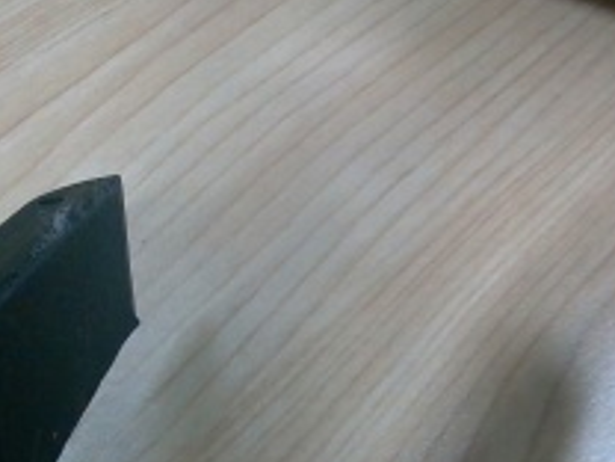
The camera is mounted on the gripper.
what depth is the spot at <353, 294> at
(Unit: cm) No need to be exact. 12 centimeters
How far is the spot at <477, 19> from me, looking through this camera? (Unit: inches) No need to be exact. 6 inches
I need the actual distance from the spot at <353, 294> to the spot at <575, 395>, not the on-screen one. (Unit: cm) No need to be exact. 4 centimeters
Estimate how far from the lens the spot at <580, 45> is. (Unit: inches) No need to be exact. 6 inches
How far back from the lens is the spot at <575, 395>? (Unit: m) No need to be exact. 0.11 meters
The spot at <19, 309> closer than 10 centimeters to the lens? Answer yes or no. yes
